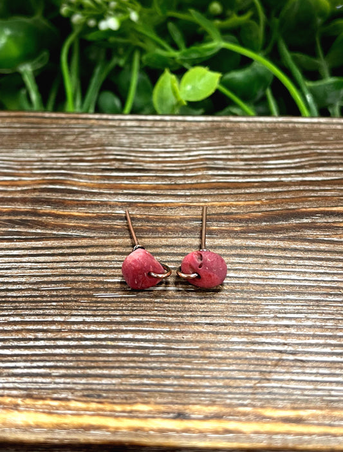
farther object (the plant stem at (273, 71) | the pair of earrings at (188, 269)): the plant stem
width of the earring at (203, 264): 0.9cm
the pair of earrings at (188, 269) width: 2.0cm
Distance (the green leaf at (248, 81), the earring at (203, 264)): 6.3cm
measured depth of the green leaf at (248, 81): 16.3cm
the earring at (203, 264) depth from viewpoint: 12.1cm
